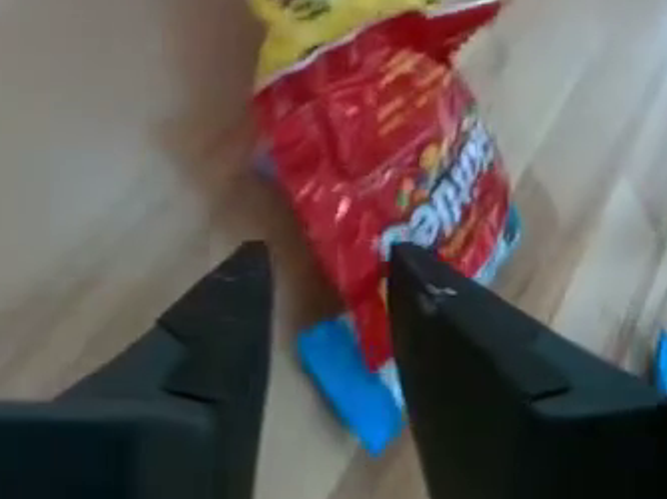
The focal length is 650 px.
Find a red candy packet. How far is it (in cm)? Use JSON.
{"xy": [374, 134], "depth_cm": 14.7}
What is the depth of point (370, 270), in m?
0.144
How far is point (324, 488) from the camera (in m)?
0.156
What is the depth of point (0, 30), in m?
0.126
